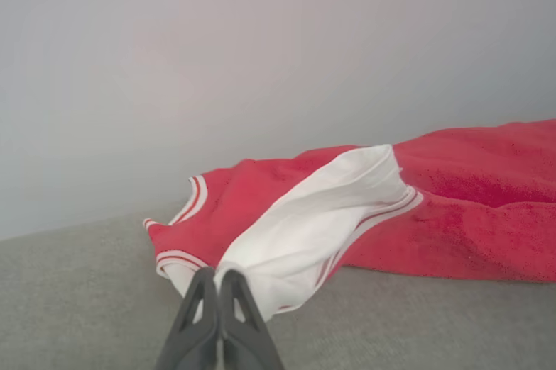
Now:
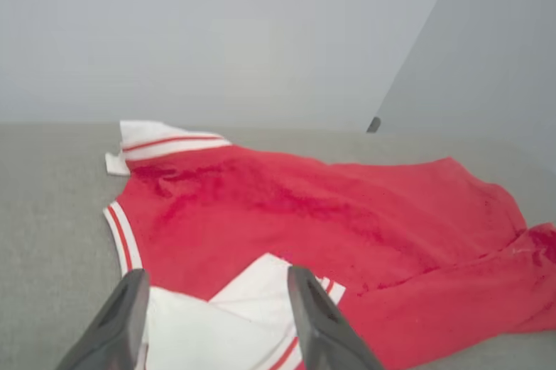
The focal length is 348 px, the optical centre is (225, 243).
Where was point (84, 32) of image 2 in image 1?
[206, 49]
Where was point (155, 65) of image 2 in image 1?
[297, 75]
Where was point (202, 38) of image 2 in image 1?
[368, 27]
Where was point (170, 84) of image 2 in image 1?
[315, 95]
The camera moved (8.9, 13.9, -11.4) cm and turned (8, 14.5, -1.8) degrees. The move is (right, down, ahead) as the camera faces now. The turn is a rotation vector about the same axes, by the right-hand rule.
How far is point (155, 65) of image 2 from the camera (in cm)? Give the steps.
Match in image 1: (297, 75)
Lens distortion: small
Without the rotation = (297, 75) rotated by (-8, -14.5, 1.8) degrees = (210, 135)
Disparity in y = 135 - 65 = 70 px
Pixels from centre = 135 - 243 = -108 px
Depth = (focal length * move down - pixels from centre * move ahead) / disparity = (348 * 13.9 - (-108) * (-11.4)) / 70 = (4837.2 - 1231.2) / 70 = 3606 / 70 = 51.5 cm
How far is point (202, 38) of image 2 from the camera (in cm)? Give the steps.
Match in image 1: (368, 27)
Lens distortion: too large to triangulate
Estimated depth ~ 50.0 cm
